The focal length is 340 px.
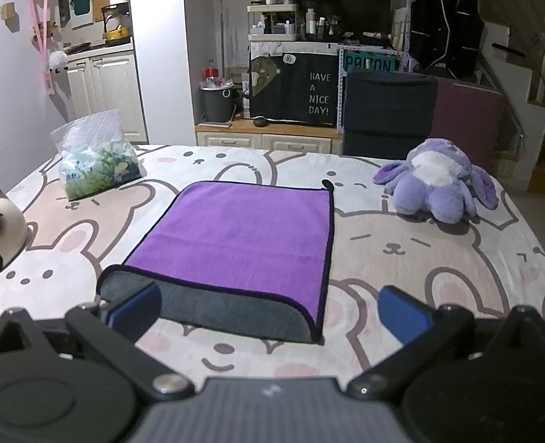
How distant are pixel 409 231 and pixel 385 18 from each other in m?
2.227

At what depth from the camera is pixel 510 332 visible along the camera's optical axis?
0.225 ft

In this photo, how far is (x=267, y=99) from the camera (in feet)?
7.549

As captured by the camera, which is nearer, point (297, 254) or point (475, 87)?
point (297, 254)

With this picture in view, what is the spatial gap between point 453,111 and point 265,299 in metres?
1.854

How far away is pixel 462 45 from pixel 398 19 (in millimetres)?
498

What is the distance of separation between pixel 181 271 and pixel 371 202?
36.5 cm

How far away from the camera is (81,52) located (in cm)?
224.5

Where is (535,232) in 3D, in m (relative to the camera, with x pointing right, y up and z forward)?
(1.706, -0.091, 1.690)

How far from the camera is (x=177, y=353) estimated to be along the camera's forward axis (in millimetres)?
365

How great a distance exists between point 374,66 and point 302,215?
5.885 ft

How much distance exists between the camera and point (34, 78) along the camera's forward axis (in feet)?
3.200

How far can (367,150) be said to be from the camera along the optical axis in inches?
54.71

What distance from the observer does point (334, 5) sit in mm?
1910

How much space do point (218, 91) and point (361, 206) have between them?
78.66 inches

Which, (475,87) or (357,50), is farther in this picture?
(357,50)

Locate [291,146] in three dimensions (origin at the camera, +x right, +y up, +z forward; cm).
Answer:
(13.3, 53.3, 237.0)

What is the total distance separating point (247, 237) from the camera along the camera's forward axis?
53.7cm

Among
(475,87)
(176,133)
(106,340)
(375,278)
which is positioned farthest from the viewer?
(176,133)

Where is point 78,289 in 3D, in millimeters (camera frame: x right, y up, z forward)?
(-292, -105, 441)

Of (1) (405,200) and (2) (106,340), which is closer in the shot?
(2) (106,340)

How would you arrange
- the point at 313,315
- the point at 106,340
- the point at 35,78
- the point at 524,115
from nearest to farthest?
the point at 106,340, the point at 313,315, the point at 35,78, the point at 524,115

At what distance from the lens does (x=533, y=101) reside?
1745 mm
